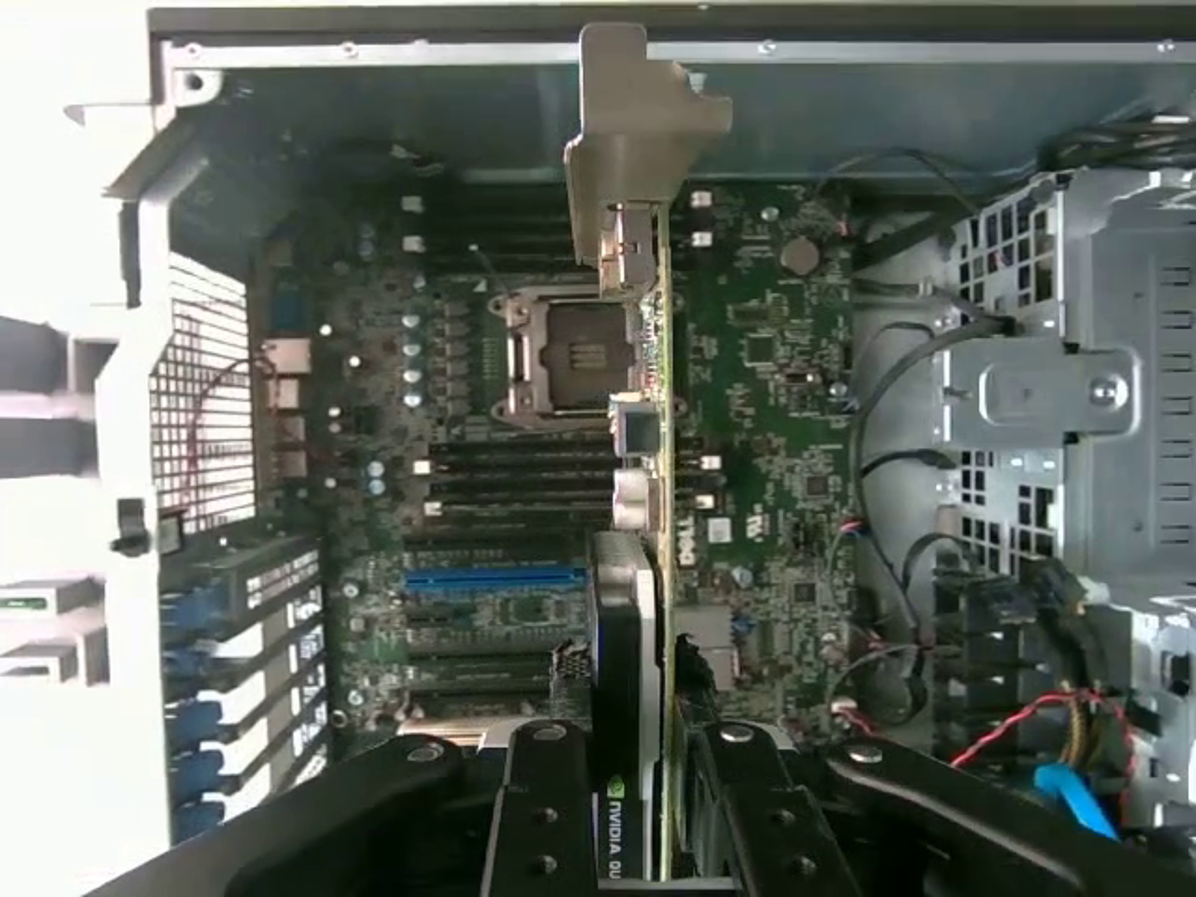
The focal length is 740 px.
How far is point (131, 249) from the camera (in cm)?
25.2
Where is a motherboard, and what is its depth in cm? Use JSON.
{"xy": [445, 447], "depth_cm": 38.5}
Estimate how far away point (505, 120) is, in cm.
31.3
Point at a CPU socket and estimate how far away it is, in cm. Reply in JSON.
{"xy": [570, 355], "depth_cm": 38.9}
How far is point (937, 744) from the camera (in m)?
0.357
